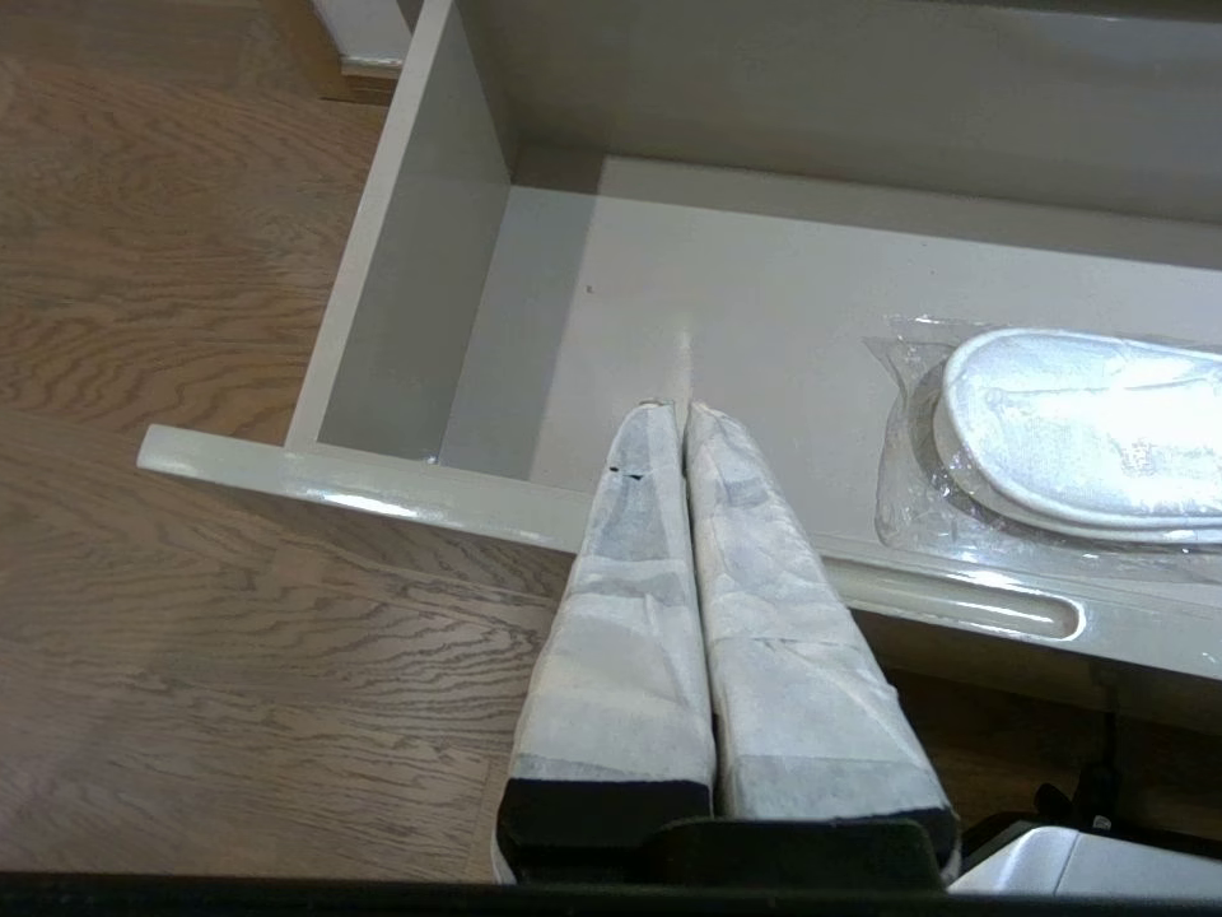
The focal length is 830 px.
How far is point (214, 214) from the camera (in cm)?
109.3
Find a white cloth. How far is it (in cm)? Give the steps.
Position in the image: (1125, 441)
Opposite edges: (1168, 541), (1191, 351)
Size in pixels = √((1191 - 1168)² + (541 - 351)²) = 191 px
Real size ≈ 11.2 cm
Depth = focal length · real size / size in pixels = 830 · 11.2 / 191 = 48.7 cm
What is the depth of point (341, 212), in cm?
106.0
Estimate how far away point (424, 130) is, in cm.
44.8
